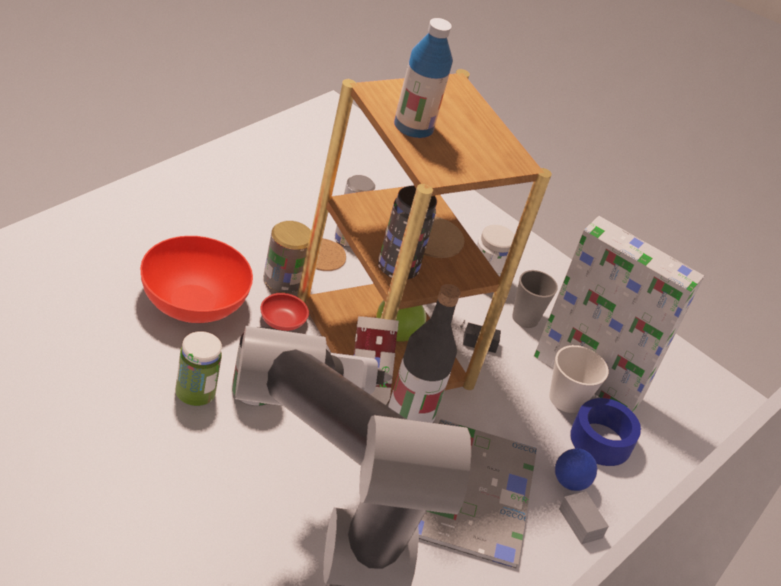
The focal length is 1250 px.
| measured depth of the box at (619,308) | 2.04 metres |
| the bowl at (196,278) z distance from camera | 2.15 metres |
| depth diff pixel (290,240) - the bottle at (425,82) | 0.37 metres |
